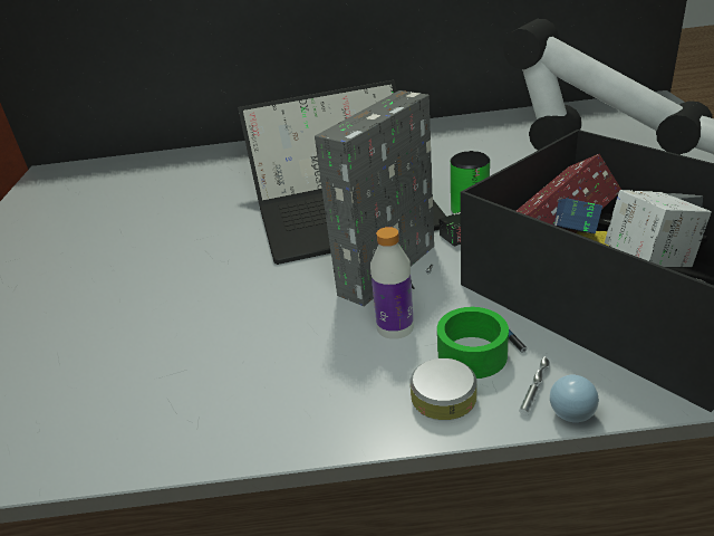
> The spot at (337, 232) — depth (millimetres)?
956 mm
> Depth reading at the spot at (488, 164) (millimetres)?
1157 mm
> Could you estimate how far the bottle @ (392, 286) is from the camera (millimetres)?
880 mm
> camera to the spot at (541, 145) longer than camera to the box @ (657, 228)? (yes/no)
yes
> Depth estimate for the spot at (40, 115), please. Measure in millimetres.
1588 mm
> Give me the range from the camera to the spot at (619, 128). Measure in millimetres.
1487 mm
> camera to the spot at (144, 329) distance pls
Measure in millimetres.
1012 mm
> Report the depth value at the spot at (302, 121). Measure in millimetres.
1324 mm
